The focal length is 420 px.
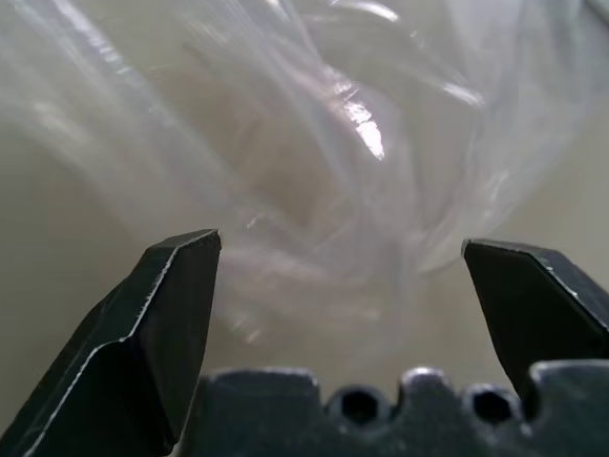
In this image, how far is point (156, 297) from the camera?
2.56 inches

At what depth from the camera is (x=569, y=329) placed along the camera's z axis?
6.3 centimetres

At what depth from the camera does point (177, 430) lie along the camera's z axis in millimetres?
66

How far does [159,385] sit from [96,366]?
0.034ft

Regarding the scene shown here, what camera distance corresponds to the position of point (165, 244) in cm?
8.1

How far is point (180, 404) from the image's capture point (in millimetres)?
68

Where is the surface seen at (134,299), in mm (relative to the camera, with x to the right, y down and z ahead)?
(-26, 11, 64)

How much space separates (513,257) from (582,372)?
0.095ft

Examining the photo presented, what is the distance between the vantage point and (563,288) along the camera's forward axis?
65mm

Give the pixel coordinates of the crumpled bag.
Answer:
[328, 148]

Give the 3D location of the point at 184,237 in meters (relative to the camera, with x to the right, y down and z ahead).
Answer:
(-0.024, 0.002, 0.085)

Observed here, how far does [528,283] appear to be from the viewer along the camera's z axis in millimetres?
73

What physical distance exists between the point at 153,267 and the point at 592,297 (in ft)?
0.234

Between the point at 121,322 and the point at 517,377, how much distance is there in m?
0.071

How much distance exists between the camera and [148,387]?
0.202 ft
